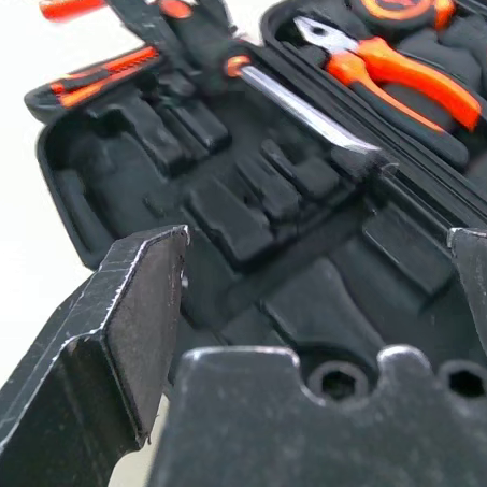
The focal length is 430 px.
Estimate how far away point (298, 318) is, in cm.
17.1
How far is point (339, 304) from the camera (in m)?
0.172
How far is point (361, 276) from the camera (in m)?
0.187
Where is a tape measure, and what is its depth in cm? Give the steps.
Location: (390, 2)
Edge pixels: (349, 0), (454, 9)
Apparent size = √((454 - 349)² + (9 - 0)²) = 105 px
Actual size ≈ 6.9 cm
Distance from the camera = focal length × actual size / apparent size = 430 × 6.9 / 105 = 28.3 cm
